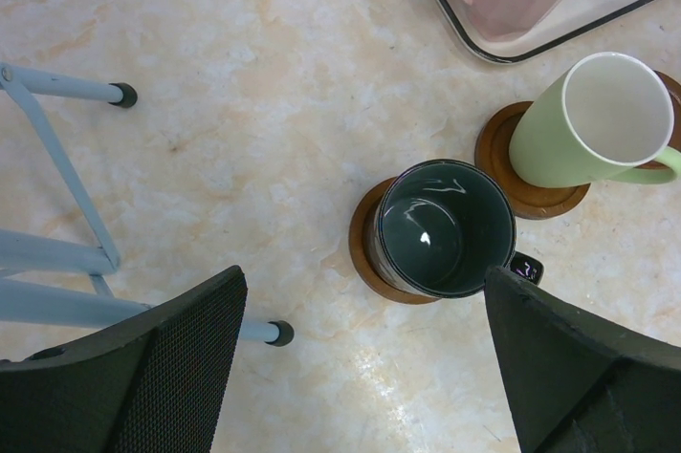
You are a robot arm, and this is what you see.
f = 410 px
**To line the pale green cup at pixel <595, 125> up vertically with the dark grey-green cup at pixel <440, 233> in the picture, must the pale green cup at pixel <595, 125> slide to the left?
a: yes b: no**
a: yes

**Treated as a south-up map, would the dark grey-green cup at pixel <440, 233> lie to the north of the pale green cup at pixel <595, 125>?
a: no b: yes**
b: yes

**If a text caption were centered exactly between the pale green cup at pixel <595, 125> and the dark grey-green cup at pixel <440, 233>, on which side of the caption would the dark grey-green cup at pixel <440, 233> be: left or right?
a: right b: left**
b: left

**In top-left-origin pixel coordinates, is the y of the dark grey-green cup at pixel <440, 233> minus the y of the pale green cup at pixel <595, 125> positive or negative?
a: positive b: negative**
a: positive

